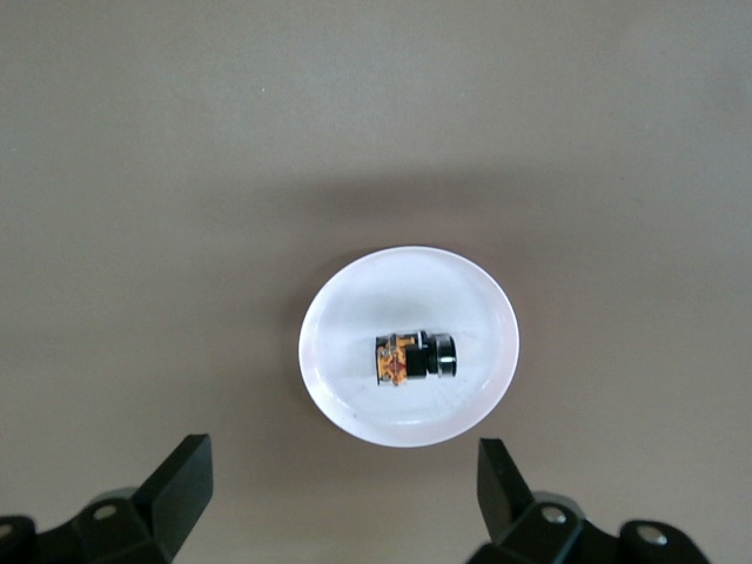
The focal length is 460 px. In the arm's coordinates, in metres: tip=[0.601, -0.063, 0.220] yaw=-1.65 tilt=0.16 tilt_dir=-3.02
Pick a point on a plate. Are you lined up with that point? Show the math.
Plate: at (353, 306)
Where the gripper would land: (354, 283)
Gap right in the picture ≈ -0.001 m
Gap up in the picture ≈ -0.021 m
Picture right, in the arm's axes = (cos(yaw), sin(yaw)) = (cos(-1.65), sin(-1.65)) = (-0.079, -0.997)
Picture up, in the arm's axes = (-sin(yaw), cos(yaw)) = (0.997, -0.079)
Move = gap right × picture right + gap up × picture up = -0.001 × (-0.079, -0.997) + (-0.021) × (0.997, -0.079) = (-0.021, 0.003) m
Target = tip + move = (0.601, -0.063) + (-0.021, 0.003) = (0.580, -0.060) m
Distance to move = √((-0.021)² + 0.003²) = 0.021 m
Lined up (within 0.02 m)? 0.021 ≥ 0.02, so no
